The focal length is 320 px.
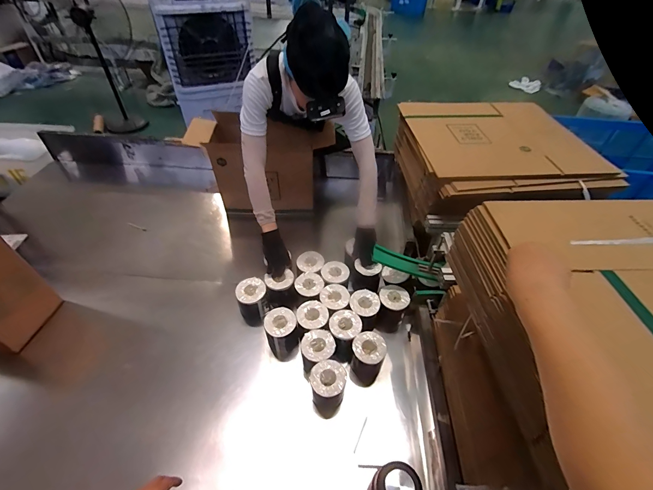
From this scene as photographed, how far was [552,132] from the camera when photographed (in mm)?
1098

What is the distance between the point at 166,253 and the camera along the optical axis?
133.3 cm

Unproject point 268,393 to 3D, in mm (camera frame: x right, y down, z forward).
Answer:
(-167, 430, 936)

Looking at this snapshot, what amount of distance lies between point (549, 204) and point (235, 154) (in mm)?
1025

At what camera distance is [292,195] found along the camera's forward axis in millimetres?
1374

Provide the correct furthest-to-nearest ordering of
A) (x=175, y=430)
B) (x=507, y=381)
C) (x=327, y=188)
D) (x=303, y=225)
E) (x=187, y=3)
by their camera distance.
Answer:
(x=187, y=3) → (x=327, y=188) → (x=303, y=225) → (x=175, y=430) → (x=507, y=381)

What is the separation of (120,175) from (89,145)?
0.634 ft

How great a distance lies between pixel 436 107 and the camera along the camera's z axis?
1229 millimetres

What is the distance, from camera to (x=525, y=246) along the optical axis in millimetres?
436

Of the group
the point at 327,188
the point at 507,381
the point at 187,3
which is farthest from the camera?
the point at 187,3

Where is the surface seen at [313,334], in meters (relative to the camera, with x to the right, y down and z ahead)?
(-0.036, 0.253, 0.914)

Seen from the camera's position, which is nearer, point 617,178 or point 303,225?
point 617,178

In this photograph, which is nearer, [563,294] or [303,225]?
[563,294]

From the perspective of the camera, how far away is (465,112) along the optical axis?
1204mm

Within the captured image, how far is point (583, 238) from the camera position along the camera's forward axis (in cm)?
53.9

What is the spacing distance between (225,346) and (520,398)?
2.682 feet

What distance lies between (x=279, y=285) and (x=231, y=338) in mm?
231

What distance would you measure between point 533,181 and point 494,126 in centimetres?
30.7

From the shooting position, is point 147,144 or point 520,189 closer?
point 520,189

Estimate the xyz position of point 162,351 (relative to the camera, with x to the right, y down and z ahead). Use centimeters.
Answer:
(-52.3, 33.9, 103.4)

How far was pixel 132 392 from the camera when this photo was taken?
95.9cm

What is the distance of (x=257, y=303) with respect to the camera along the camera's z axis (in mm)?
997

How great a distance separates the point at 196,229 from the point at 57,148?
0.887 m
